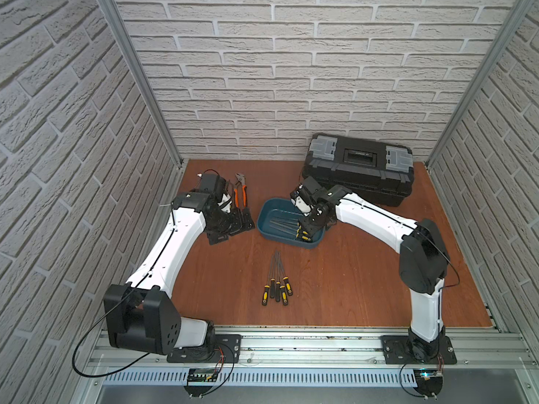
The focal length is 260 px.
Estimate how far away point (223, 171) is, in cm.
119.8
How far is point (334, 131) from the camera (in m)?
1.144
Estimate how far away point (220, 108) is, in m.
1.057
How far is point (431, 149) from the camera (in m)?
1.215
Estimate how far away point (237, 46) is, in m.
0.872
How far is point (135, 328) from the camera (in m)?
0.430
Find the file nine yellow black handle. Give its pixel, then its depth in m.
(296, 229), 0.997 m
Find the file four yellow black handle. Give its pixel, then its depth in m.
(285, 298), 0.837 m
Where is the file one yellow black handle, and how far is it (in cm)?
(264, 301), 83.1 cm
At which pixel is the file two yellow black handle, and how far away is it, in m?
(272, 282), 0.872 m
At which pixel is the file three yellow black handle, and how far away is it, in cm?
(277, 285), 86.7 cm
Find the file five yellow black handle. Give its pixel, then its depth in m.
(288, 289), 0.856 m
